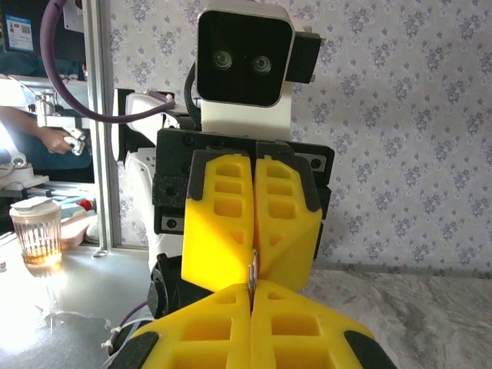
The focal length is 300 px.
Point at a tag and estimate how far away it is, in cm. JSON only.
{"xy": [19, 30], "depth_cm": 66.2}
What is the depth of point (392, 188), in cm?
71.0
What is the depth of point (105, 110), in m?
0.677
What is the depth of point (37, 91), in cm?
78.3
